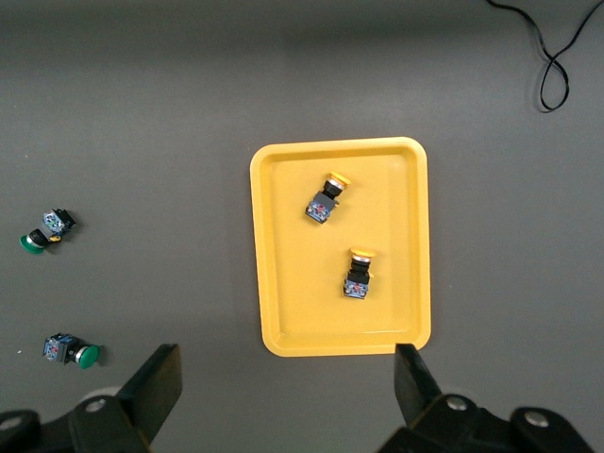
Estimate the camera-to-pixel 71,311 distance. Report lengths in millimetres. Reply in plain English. Somewhere near 630 millimetres.
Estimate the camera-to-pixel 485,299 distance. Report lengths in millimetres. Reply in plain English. Somewhere near 584 millimetres.
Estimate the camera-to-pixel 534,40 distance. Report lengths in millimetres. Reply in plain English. Somewhere near 543 millimetres.
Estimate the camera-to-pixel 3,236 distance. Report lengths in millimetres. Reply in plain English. Somewhere near 624 millimetres.
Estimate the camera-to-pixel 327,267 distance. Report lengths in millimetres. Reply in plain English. Somewhere near 592 millimetres.
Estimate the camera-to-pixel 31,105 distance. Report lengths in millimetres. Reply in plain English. Somewhere near 599 millimetres.
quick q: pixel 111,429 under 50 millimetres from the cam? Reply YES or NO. NO
